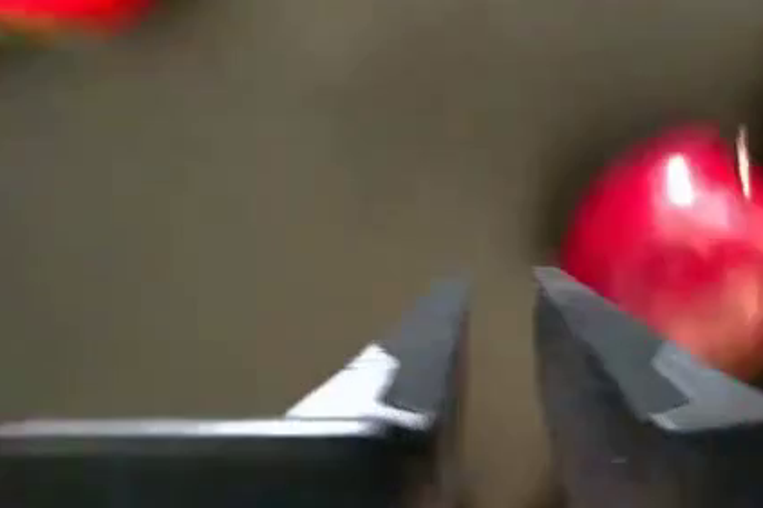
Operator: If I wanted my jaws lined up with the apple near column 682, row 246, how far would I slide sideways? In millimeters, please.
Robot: Should be 62 mm right.
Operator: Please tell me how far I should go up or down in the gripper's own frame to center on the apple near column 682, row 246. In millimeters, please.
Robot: You'd move 26 mm down.
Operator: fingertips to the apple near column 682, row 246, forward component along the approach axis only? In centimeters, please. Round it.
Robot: Around 8 cm to go.
